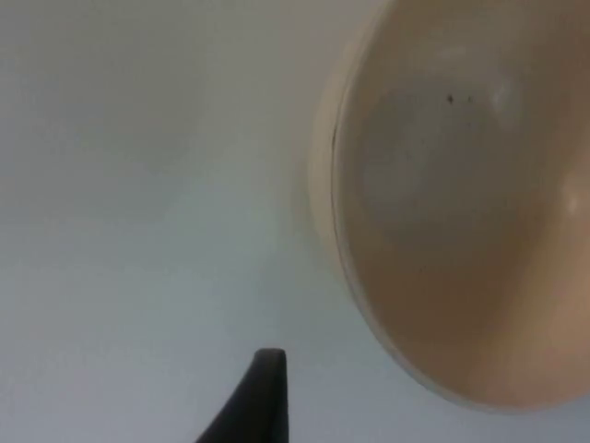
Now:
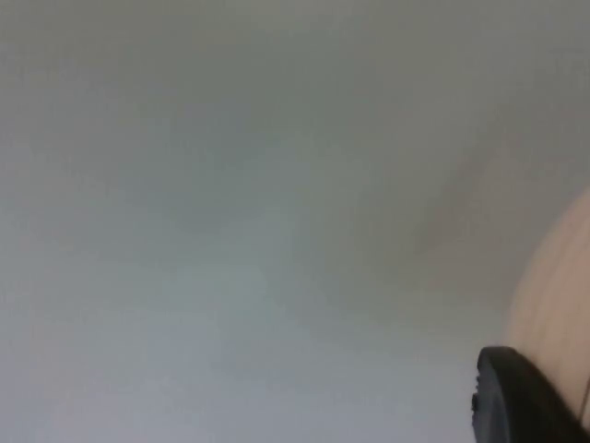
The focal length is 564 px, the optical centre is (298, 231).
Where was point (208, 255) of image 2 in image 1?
[135, 201]
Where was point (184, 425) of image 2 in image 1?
[118, 358]
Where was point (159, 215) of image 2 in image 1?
[85, 163]
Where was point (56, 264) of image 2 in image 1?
out of view
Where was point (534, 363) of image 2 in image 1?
on the gripper
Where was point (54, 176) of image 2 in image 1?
out of view
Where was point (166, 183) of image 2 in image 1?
[91, 133]
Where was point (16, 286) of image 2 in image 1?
out of view
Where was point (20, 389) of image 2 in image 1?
out of view
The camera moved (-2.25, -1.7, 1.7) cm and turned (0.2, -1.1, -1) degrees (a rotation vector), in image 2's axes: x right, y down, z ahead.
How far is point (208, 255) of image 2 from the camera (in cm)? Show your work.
In image 1: (135, 201)
Lens distortion: small
Corrected for the turn = (135, 201) rotated by (-0.2, 1.1, 1) degrees = (147, 200)
Parallax in x = 147 − 208 = -61 px
Pixels from centre = 147 − 298 = -151 px
Depth = (focal length × move right − pixels from centre × move ahead) ÷ parallax = (564 × (-2.25) − (-151) × 1.7) ÷ (-61) = (-1269 − (-256.7)) ÷ (-61) = -1012.3 ÷ (-61) = 16.6 cm
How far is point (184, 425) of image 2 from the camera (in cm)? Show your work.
In image 1: (118, 358)
Lens distortion: small
Corrected for the turn = (118, 358) rotated by (-0.2, 1.1, 1) degrees = (128, 356)
Parallax in y = 356 − 425 = -69 px
Pixels from centre = 356 − 231 = 125 px
Depth = (focal length × move down − pixels from centre × move ahead) ÷ parallax = (564 × (-1.7) − 125 × 1.7) ÷ (-69) = (-958.8 − 212.5) ÷ (-69) = -1171.3 ÷ (-69) = 17.0 cm
